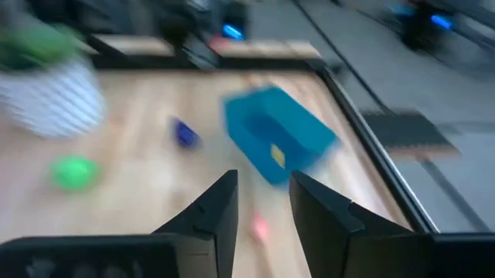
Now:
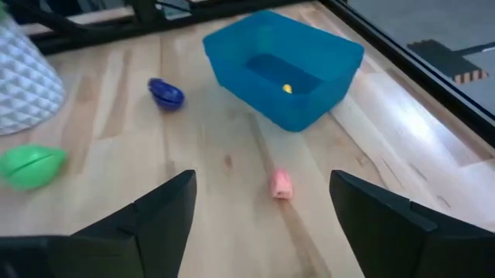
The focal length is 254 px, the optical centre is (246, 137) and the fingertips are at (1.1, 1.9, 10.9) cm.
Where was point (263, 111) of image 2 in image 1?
[256, 165]
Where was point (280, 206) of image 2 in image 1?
[254, 246]
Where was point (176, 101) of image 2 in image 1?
[191, 142]
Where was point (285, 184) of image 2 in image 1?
[262, 228]
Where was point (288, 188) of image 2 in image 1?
[263, 233]
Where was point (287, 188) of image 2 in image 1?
[263, 232]
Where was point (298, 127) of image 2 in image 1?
[277, 181]
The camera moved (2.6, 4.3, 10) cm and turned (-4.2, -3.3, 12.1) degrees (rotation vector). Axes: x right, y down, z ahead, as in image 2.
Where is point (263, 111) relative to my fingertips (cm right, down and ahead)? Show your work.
In image 1: (256, 165)
Lens distortion: small
Corrected for the turn = (256, 165) rotated by (4.2, 3.3, -12.1) degrees = (274, 142)
Disparity in y = 142 - 111 = 31 px
Pixels from centre = 142 - 137 = 5 px
Depth = (focal length × move down - pixels from centre × move ahead) / disparity = (254 × 4.3 - 5 × 10) / 31 = (1092.2 - 50) / 31 = 1042.2 / 31 = 33.6 cm
Right of the camera = (x - centre x) × depth / focal length = (263 - 246) × 33.6 / 254 = 2.2 cm
Down from the camera = (y - centre y) × depth / focal length = (111 - 137) × 33.6 / 254 = -3.4 cm
Offset = (right, down, depth) - fingertips = (2.2, -3.4, 33.6) - (1.1, 1.9, 10.9) = (1.1, -5.3, 22.7) cm
Between the fingers? no
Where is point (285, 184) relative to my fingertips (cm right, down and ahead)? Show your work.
In image 1: (262, 228)
Lens distortion: small, but there's too little parallax to triangulate reliably
Estimated depth ≈ 24.1 cm
Right of the camera = (x - centre x) × depth / focal length = (285 - 246) × 24.1 / 254 = 3.7 cm
Down from the camera = (y - centre y) × depth / focal length = (184 - 137) × 24.1 / 254 = 4.5 cm
Offset = (right, down, depth) - fingertips = (3.7, 4.5, 24.1) - (1.1, 1.9, 10.9) = (2.6, 2.6, 13.2) cm
Between the fingers? no
